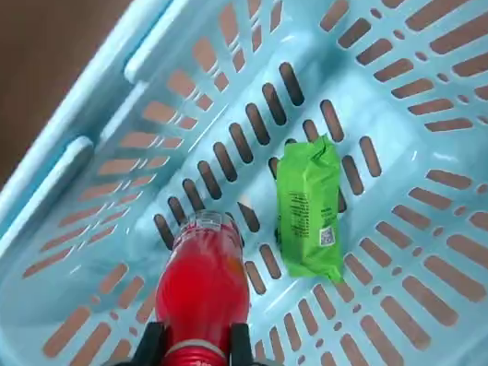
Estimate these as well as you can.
I'm about to grab the green snack. How wide is it?
(A) 4.8 cm
(B) 2.9 cm
Answer: A
How long is the green snack in reality?
(A) 11.1 cm
(B) 18.7 cm
(C) 31.4 cm
(D) 52.7 cm
Answer: A
